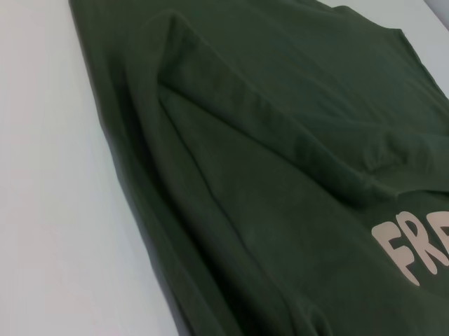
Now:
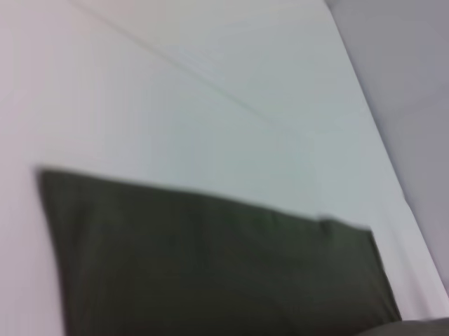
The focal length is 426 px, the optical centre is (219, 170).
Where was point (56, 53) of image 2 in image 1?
[47, 25]
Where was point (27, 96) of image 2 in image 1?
[14, 78]
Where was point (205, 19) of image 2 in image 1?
out of view
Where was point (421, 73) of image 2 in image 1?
out of view
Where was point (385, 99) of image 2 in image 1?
out of view
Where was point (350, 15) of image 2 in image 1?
out of view
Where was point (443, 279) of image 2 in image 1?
out of view
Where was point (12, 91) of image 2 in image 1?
out of view
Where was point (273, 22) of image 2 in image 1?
out of view
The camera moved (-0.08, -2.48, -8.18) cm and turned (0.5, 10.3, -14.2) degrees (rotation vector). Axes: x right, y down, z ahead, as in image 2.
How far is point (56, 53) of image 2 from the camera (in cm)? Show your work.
Match in image 1: (47, 25)
Lens distortion: small
Corrected for the turn = (47, 25) rotated by (-0.5, -10.3, 14.2) degrees = (-3, -34)
Disparity in y = -34 - 53 = -87 px
Pixels from centre = -34 - 170 = -204 px
Depth = (focal length * move down - pixels from centre * move ahead) / disparity = (426 * (-2.48) - (-204) * (-8.18)) / (-87) = (-1056.48 - 1668.72) / (-87) = -2725.2 / (-87) = 31.3 cm
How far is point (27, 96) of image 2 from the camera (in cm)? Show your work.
Match in image 1: (14, 78)
Lens distortion: small
Corrected for the turn = (14, 78) rotated by (-0.5, -10.3, 14.2) degrees = (-56, 10)
Disparity in y = 10 - 96 = -86 px
Pixels from centre = 10 - 170 = -160 px
Depth = (focal length * move down - pixels from centre * move ahead) / disparity = (426 * (-2.48) - (-160) * (-8.18)) / (-86) = (-1056.48 - 1308.8) / (-86) = -2365.28 / (-86) = 27.5 cm
